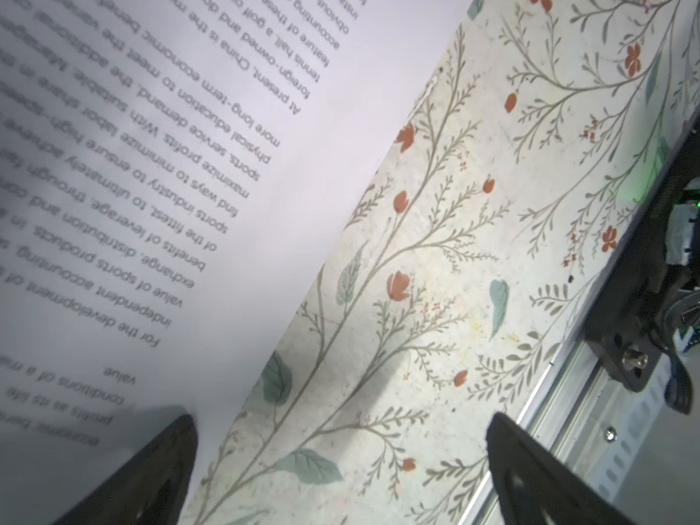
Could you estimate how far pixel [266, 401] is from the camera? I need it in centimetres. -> 10.6 centimetres
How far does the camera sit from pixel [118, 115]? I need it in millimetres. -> 79 millimetres
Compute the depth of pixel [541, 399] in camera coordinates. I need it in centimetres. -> 17.0 centimetres
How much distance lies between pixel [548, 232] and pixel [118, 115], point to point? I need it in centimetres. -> 18.6 centimetres
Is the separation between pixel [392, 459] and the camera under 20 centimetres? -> Yes
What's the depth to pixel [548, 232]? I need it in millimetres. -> 157 millimetres
